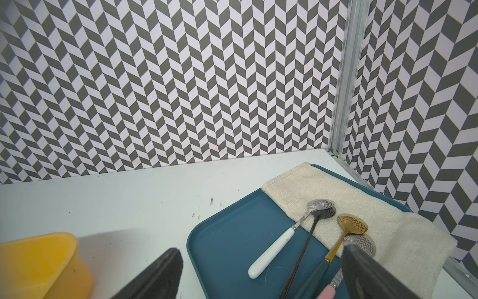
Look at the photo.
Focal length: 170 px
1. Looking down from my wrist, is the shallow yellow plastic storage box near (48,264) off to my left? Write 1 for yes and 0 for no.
1
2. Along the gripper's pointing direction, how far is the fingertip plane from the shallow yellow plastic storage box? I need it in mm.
68 millimeters
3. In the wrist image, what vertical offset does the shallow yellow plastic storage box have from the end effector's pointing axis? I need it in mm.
Down: 123 millimeters
